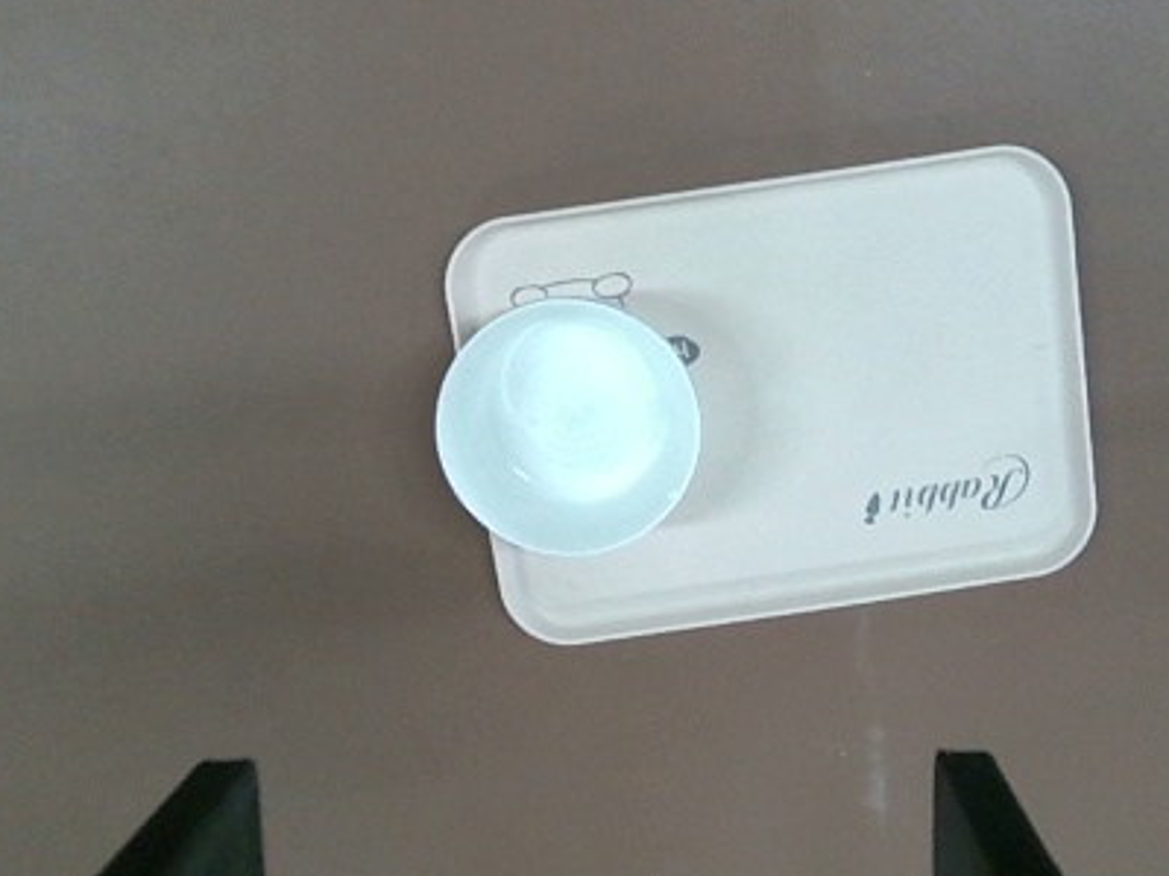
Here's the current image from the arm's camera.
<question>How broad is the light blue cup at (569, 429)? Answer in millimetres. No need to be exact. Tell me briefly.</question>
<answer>Roughly 121mm.</answer>
